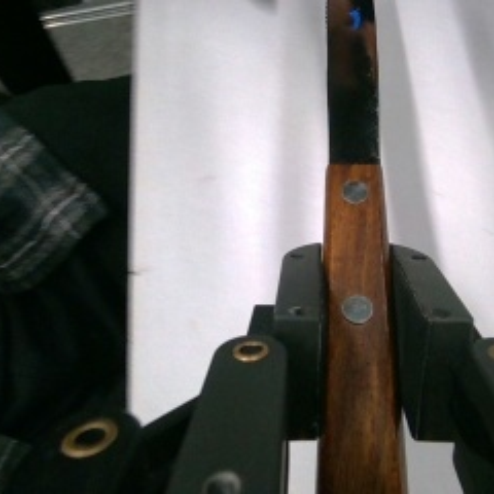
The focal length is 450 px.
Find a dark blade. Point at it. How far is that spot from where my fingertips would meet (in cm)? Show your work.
Where the fingertips would meet: pixel (343, 273), depth ≈ 11.2 cm
Dark blade: pixel (353, 60), depth ≈ 10.5 cm
Forward = object depth - fingertip depth = 10.5 - 11.2 = -0.7 cm
Right of the fingertips ≈ 0.2 cm
Down from the fingertips ≈ -5.0 cm
Total distance = √(forward² + right² + down²) = √((-0.7)² + 0.2² + (-5.0)²) = 5.1 cm
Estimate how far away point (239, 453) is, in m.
0.050
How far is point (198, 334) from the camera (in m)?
0.154
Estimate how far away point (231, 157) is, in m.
0.178
